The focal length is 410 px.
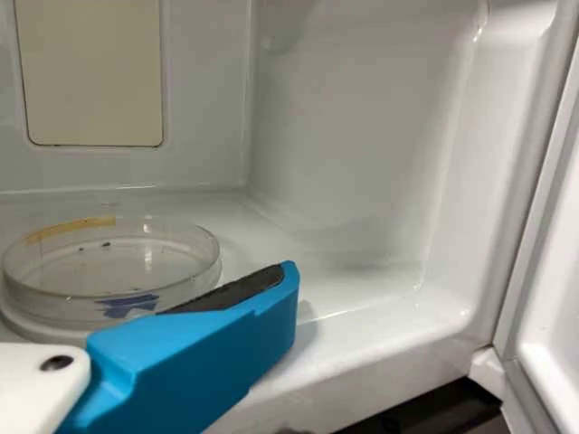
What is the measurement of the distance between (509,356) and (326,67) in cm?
19.8

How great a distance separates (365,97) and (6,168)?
0.263 meters

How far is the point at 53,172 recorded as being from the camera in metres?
0.316

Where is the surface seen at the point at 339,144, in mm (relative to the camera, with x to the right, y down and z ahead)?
(33, -47, 265)

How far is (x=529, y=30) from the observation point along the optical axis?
160 millimetres

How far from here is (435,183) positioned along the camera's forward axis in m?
0.205

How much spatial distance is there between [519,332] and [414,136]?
0.342 ft

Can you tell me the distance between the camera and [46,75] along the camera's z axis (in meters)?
0.292

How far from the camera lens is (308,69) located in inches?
11.29

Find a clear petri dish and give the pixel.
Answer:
(86, 306)

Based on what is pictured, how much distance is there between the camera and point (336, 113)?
0.265 m

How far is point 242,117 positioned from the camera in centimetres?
36.1

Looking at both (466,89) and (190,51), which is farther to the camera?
(190,51)

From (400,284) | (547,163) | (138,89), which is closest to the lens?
(547,163)

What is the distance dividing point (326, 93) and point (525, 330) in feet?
0.594

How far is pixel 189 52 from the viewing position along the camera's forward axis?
0.326 m

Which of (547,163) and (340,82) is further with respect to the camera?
(340,82)

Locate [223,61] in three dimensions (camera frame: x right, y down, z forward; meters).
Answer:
(-0.055, -0.128, 0.338)
